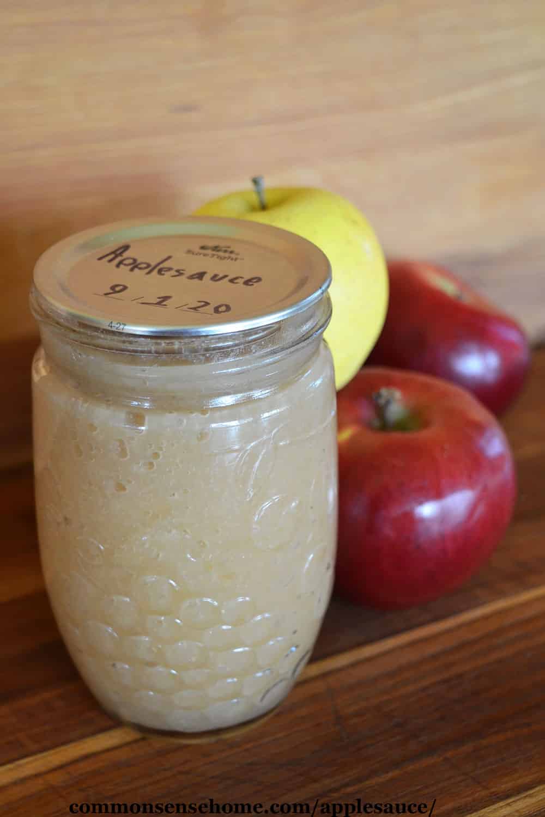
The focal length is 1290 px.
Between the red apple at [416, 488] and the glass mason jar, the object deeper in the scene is the red apple.
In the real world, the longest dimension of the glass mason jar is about 11.7 centimetres.
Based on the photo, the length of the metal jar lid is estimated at 6.7 centimetres.
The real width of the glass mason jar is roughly 6.8 centimetres.
